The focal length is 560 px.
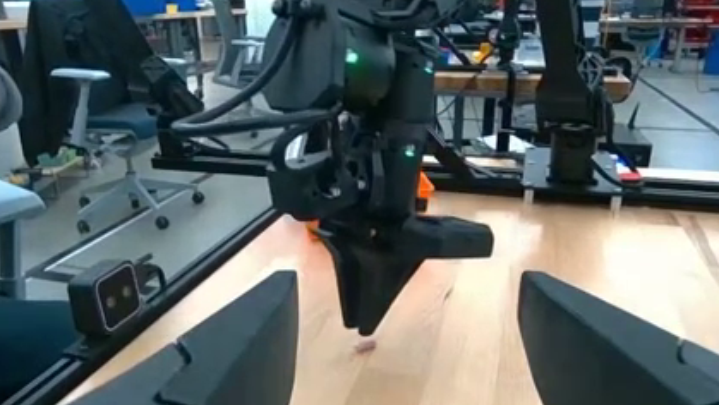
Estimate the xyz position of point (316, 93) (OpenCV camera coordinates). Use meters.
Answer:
(-0.024, -0.061, 0.312)

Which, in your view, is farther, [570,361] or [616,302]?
[616,302]

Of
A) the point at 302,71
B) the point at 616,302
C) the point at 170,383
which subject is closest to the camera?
the point at 170,383

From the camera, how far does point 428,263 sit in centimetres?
56.6

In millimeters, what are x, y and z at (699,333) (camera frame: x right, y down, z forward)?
(264, 102, 424)

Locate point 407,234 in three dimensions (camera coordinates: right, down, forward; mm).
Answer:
(31, 21, 362)

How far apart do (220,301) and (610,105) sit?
0.538 m

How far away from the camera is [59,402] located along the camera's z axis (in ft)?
1.230

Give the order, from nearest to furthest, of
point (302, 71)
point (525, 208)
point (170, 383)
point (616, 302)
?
1. point (170, 383)
2. point (302, 71)
3. point (616, 302)
4. point (525, 208)

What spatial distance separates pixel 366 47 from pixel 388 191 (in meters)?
0.091

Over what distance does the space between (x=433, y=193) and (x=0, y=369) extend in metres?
0.571

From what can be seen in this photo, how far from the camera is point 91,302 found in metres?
0.418

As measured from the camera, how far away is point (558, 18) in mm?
609

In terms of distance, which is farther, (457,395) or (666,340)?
(457,395)

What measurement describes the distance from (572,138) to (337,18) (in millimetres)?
485

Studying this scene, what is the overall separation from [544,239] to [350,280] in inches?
12.33

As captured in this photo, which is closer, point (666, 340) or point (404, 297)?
point (666, 340)

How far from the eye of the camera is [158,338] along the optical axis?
43.7 centimetres

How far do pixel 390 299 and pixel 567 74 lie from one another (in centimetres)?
40.5

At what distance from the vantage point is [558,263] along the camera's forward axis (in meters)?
0.549

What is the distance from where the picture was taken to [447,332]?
1.451 ft

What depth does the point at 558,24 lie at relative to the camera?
0.613 m

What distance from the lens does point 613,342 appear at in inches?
2.84
